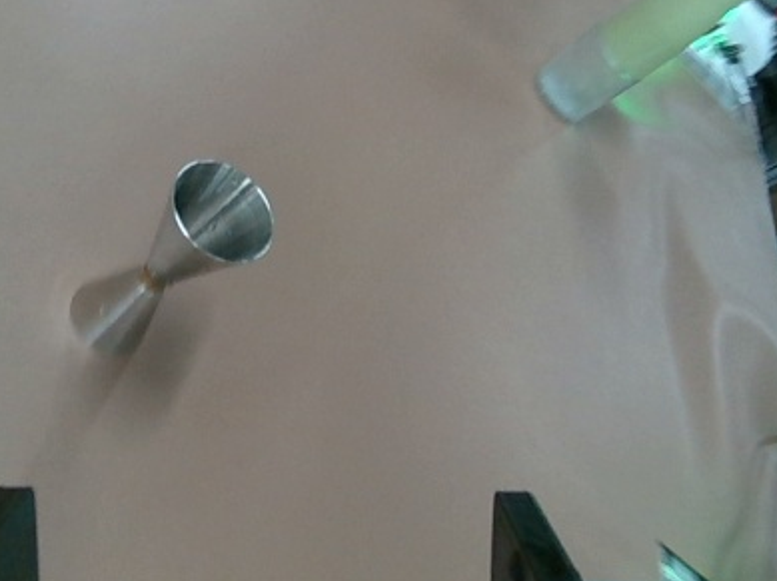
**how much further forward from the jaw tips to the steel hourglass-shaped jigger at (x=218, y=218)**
17.3 centimeters

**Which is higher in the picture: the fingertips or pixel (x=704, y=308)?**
Pixel (x=704, y=308)

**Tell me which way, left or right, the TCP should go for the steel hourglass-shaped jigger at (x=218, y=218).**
Left

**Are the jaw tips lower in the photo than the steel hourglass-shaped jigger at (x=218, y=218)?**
Yes

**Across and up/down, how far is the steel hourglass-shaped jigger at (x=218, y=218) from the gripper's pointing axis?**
3.2 centimeters to the left, 4.5 centimeters up

